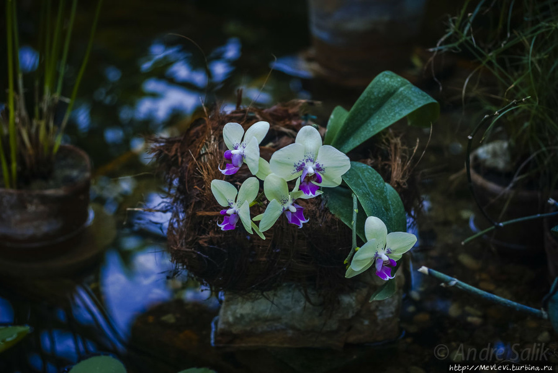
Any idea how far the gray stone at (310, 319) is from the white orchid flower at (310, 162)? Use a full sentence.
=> distance from the gray stone at (310, 319) to the white orchid flower at (310, 162) is roughly 25 centimeters
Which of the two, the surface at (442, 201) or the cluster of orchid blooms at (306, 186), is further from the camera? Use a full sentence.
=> Depth comparison of the surface at (442, 201) and the cluster of orchid blooms at (306, 186): the farther is the surface at (442, 201).
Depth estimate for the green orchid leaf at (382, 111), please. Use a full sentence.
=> In camera coordinates, the green orchid leaf at (382, 111) has a depth of 89 centimeters.
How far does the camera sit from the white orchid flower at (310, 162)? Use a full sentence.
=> The depth of the white orchid flower at (310, 162) is 78 centimeters.
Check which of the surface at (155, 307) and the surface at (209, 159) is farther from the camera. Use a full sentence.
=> Between the surface at (155, 307) and the surface at (209, 159), the one lying at greater depth is the surface at (155, 307).
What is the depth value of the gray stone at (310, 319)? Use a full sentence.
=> The range from the camera to the gray stone at (310, 319) is 94 centimeters.
